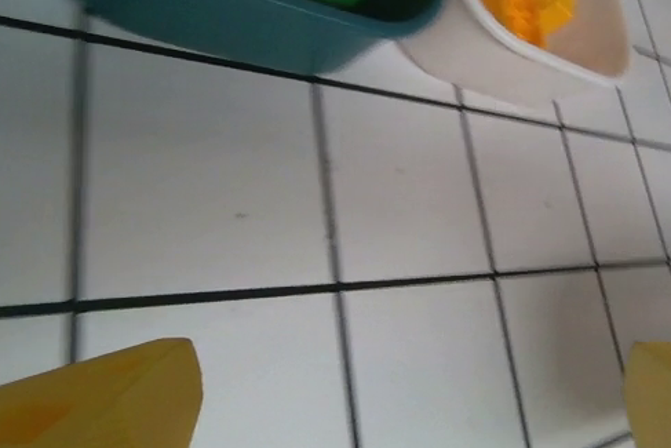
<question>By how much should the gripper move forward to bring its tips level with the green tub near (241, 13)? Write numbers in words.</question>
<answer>Thirteen centimetres</answer>
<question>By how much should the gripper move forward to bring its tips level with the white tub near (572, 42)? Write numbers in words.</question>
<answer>Thirty-one centimetres</answer>
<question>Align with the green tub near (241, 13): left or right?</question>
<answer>Left</answer>
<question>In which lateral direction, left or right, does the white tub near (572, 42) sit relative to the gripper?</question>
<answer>Right</answer>
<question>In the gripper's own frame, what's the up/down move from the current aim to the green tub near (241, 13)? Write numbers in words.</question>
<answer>Four centimetres up</answer>
